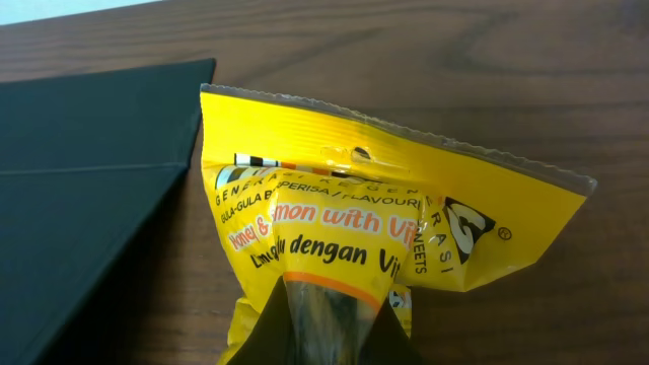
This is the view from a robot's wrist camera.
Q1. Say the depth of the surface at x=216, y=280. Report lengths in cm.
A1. 14.2 centimeters.

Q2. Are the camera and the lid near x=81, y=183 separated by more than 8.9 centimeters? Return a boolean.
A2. True

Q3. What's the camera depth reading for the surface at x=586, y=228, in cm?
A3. 12.7 centimeters.

